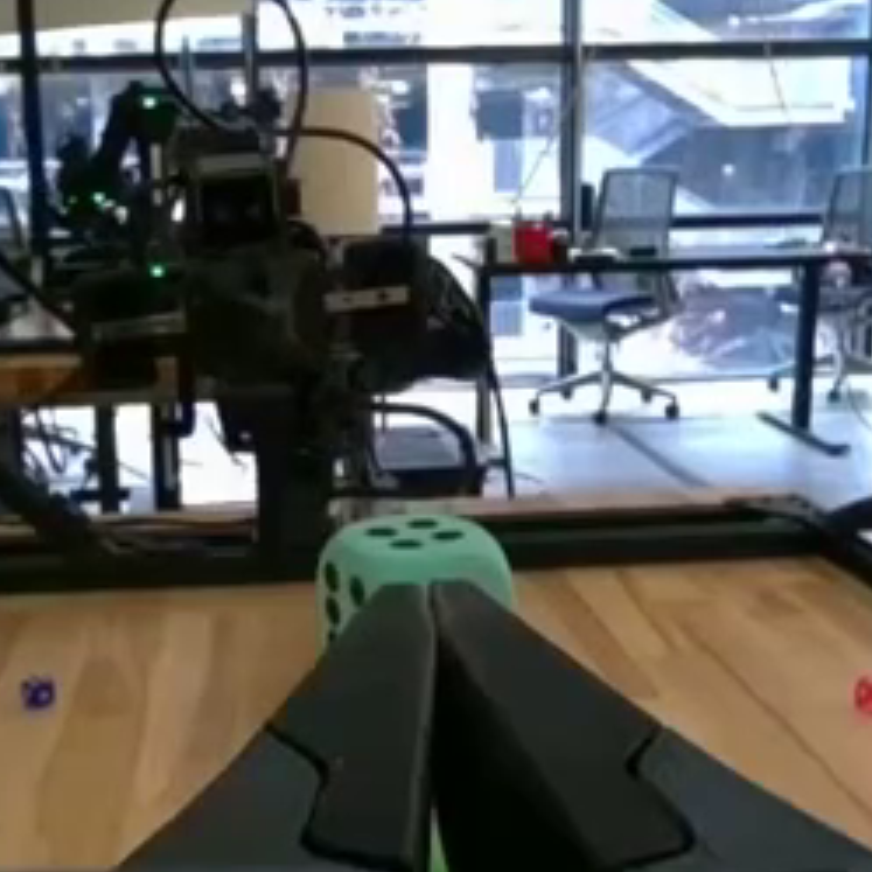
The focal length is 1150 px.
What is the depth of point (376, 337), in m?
0.641
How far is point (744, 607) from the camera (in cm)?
70.2
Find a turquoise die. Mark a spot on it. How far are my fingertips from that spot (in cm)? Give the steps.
Where the fingertips would meet: at (448, 647), depth ≈ 10.9 cm
Turquoise die: at (393, 548), depth ≈ 58.5 cm
Forward = object depth - fingertip depth = 58.5 - 10.9 = 47.6 cm
Right of the fingertips ≈ 1.8 cm
Down from the fingertips ≈ 3.0 cm
Total distance = √(forward² + right² + down²) = √(47.6² + 1.8² + 3.0²) = 47.7 cm
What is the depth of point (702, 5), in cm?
459.1
